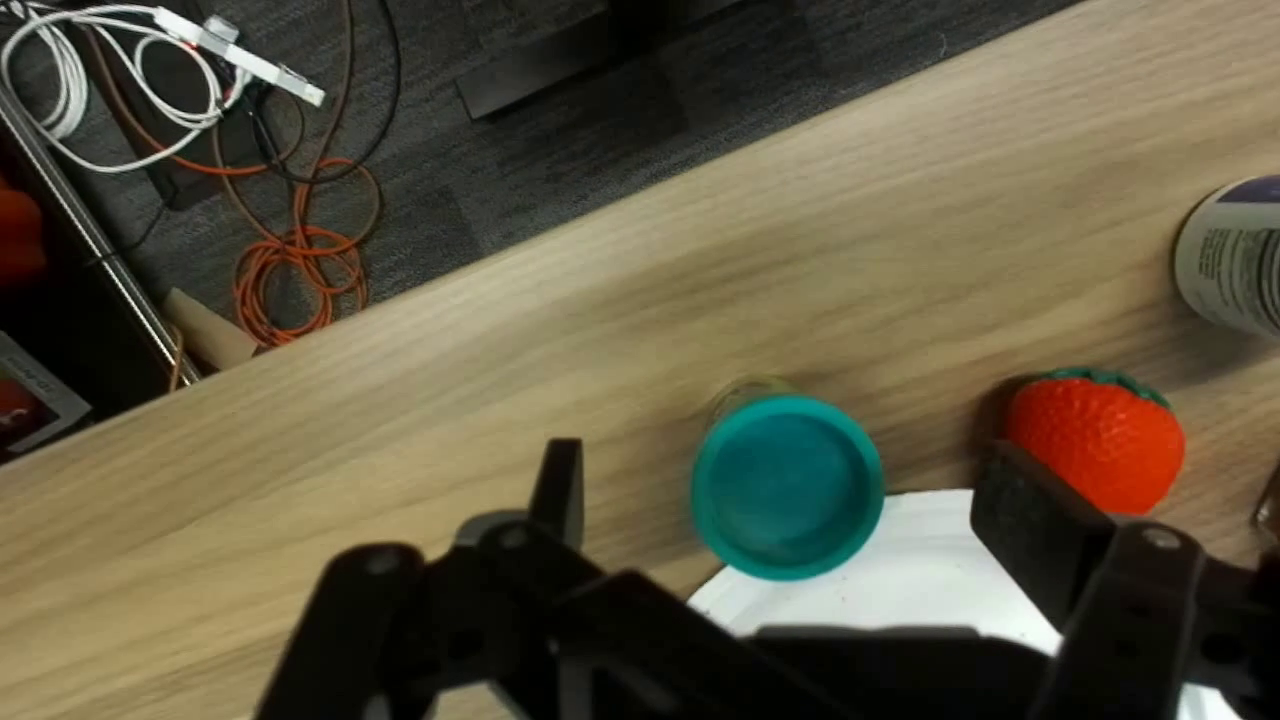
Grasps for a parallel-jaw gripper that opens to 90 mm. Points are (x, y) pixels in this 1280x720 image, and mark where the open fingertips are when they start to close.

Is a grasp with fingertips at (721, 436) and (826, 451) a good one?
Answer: No

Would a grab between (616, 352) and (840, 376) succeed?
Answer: No

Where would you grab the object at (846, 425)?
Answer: [[660, 502], [887, 410]]

